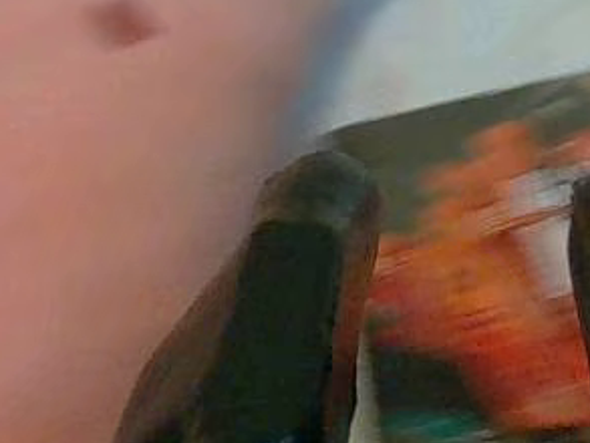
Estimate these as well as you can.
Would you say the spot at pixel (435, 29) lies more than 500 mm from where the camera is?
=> No.
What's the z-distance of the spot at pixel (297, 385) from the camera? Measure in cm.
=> It's roughly 6.4 cm from the lens.
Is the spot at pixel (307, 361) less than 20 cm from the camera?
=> Yes.
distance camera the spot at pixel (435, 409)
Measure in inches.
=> It's 8.0 in away.
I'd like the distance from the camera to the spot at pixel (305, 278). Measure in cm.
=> That's 7.2 cm.
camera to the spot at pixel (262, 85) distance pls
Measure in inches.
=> The spot at pixel (262, 85) sits about 8.1 in away.
